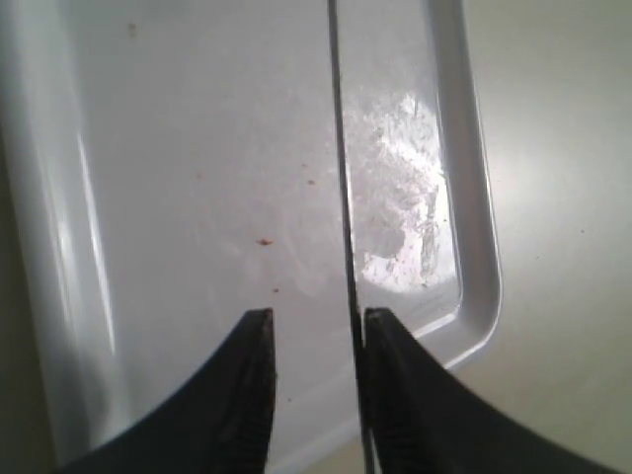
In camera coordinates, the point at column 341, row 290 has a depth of 171mm.
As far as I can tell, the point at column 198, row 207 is 134mm from the camera.
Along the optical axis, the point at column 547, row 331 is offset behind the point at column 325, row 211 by 114mm.
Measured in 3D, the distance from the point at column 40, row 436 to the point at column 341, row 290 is 96mm.
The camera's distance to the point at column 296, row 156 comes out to 159mm.
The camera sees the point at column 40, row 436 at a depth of 107mm.
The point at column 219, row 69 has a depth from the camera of 141mm.
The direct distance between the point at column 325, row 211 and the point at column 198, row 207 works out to 49mm.
